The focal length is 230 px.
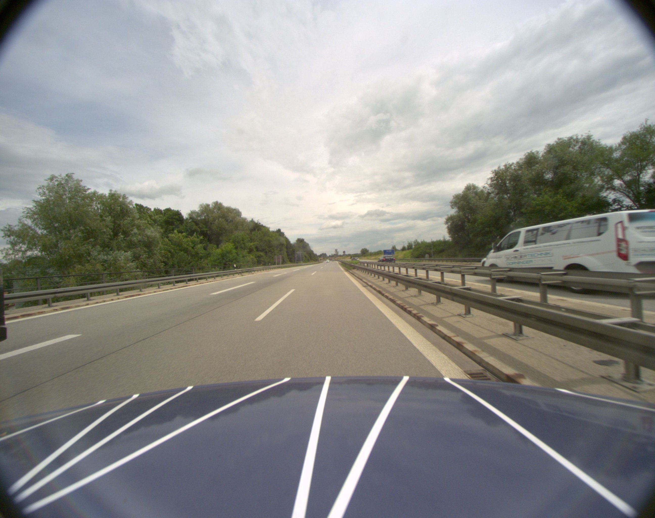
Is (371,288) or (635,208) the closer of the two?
(371,288)

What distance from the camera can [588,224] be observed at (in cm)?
2217

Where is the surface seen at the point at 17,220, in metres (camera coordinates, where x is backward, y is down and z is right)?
(-2.08, -0.37, -2.82)

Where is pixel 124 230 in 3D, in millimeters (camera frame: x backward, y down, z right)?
(-27025, -3669, -23996)

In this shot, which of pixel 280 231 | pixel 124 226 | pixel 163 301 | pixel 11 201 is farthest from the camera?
pixel 280 231

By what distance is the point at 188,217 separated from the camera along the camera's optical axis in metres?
57.0

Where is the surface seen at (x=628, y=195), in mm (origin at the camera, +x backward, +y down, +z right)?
(-19778, -5682, 25796)

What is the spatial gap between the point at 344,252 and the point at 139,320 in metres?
62.2

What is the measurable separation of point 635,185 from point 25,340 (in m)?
33.6

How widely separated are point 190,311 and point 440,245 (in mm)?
53602

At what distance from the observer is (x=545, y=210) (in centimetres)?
2364

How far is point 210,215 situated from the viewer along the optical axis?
194 feet

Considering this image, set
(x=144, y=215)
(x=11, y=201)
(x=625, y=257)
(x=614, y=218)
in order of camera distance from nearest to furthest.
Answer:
(x=11, y=201) → (x=625, y=257) → (x=614, y=218) → (x=144, y=215)

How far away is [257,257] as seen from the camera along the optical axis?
155 feet

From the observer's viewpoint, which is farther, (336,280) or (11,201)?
(336,280)

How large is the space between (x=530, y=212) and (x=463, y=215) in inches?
665

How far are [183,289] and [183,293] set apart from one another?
187 centimetres

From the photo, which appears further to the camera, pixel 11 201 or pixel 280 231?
pixel 280 231

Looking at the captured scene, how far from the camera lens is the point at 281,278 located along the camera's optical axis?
21053 millimetres

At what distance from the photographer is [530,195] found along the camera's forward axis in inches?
1097

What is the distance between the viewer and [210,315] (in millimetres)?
7177

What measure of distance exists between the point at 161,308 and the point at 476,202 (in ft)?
154

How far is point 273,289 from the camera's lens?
13064mm
